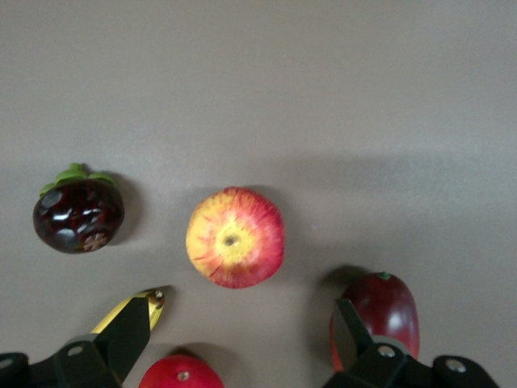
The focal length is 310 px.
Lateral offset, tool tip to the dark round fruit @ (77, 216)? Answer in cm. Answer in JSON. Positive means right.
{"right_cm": -12.0}

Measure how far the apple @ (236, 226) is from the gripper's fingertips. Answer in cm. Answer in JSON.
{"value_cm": 6.3}

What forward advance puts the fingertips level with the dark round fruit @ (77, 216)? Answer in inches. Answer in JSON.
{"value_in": 2.4}

